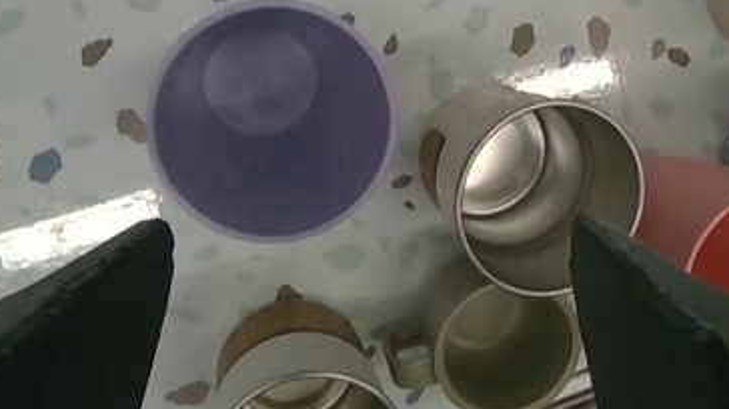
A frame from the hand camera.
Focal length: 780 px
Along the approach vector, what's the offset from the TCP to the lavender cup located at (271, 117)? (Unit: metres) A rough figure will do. approx. 0.14 m
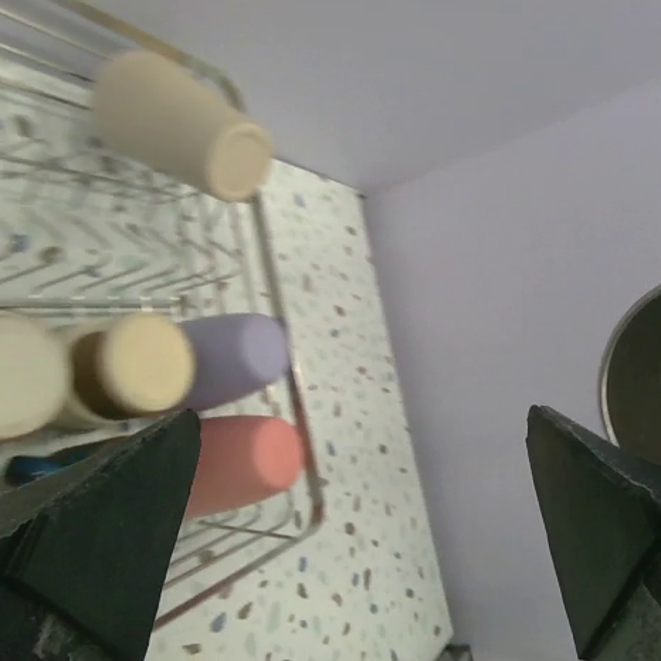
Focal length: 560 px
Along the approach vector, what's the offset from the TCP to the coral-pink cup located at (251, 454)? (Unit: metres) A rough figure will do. approx. 0.11 m
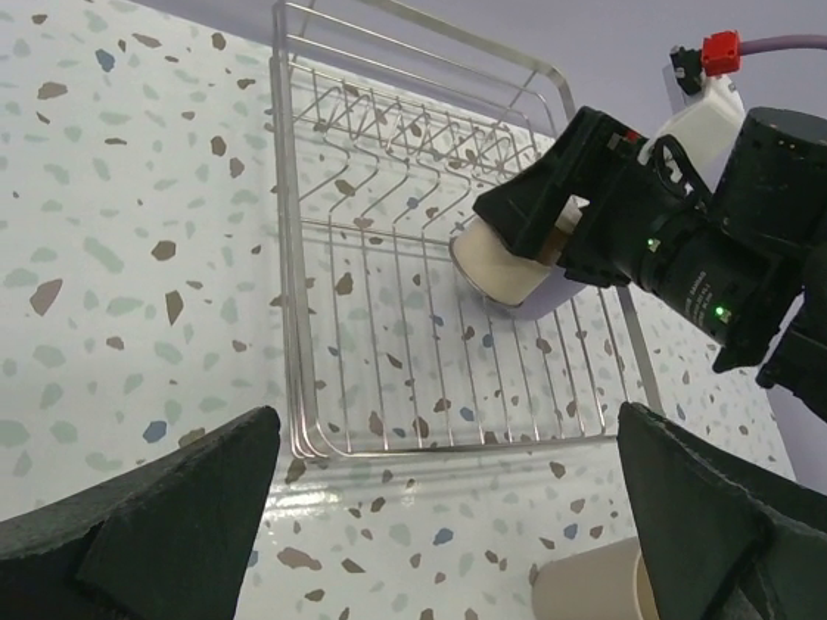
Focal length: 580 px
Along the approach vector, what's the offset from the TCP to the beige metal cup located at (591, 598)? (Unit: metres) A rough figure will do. approx. 0.04 m
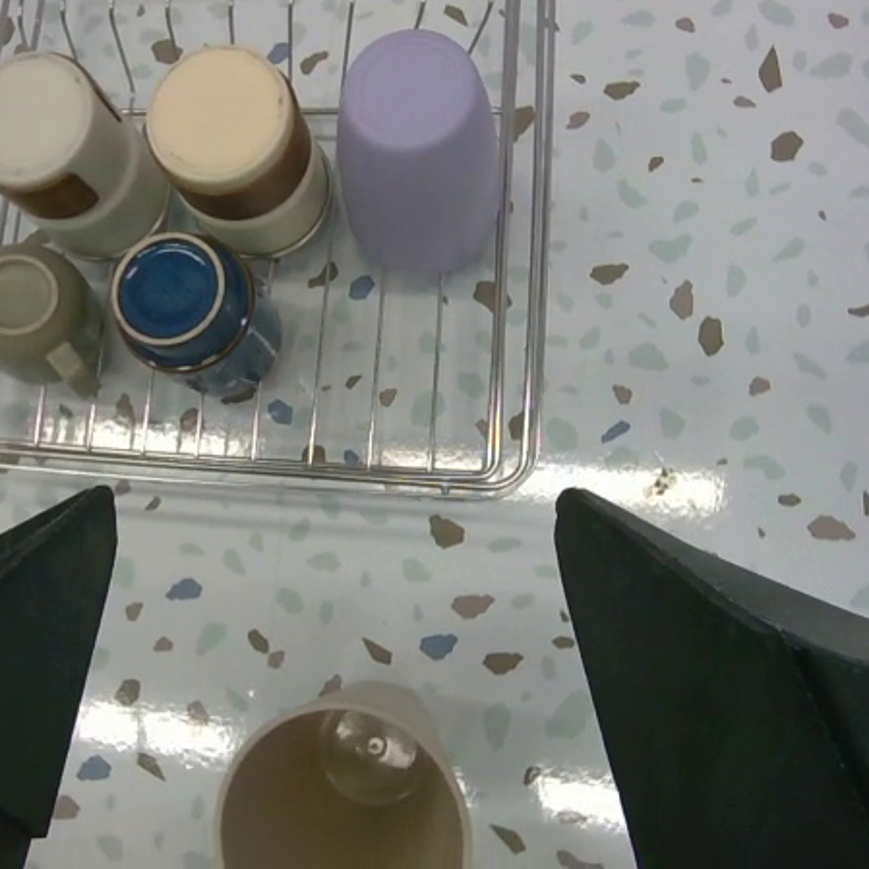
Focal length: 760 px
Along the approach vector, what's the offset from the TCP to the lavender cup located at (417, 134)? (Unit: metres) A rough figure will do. approx. 0.18 m
